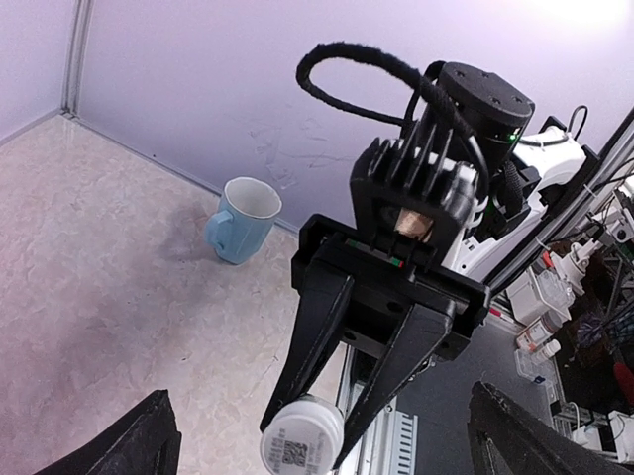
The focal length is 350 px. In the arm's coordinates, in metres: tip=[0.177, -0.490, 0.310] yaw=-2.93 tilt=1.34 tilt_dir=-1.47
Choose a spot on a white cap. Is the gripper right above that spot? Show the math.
White cap: pixel (302, 440)
Going straight down, the gripper lands at: (307, 422)
Gap right in the picture ≈ 0.000 m
Gap up in the picture ≈ -0.005 m
Picture right, in the arm's axes = (cos(yaw), sin(yaw)) = (cos(-2.93), sin(-2.93)) = (-0.978, -0.210)
Picture up, in the arm's axes = (-sin(yaw), cos(yaw)) = (0.210, -0.978)
Move = gap right · picture right + gap up · picture up = 0.000 · (-0.978, -0.210) + (-0.005) · (0.210, -0.978) = (-0.001, 0.005) m
Target = tip + move = (0.177, -0.490) + (-0.001, 0.005) = (0.176, -0.485) m
Distance to move = √((-0.001)² + 0.005²) = 0.005 m
Lined up (within 0.02 m)? 0.005 < 0.02, so yes
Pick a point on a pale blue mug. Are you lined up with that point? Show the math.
Pale blue mug: pixel (248, 220)
Going straight down, the gripper lands at: (307, 422)
Gap right in the picture ≈ -0.011 m
Gap up in the picture ≈ 0.310 m
Picture right, in the arm's axes = (cos(yaw), sin(yaw)) = (cos(-2.93), sin(-2.93)) = (-0.978, -0.210)
Picture up, in the arm's axes = (-sin(yaw), cos(yaw)) = (0.210, -0.978)
Move = gap right · picture right + gap up · picture up = -0.011 · (-0.978, -0.210) + 0.310 · (0.210, -0.978) = (0.076, -0.301) m
Target = tip + move = (0.177, -0.490) + (0.076, -0.301) = (0.253, -0.791) m
Distance to move = √(0.076² + (-0.301)²) = 0.310 m
Lined up (within 0.02 m)? 0.310 ≥ 0.02, so no
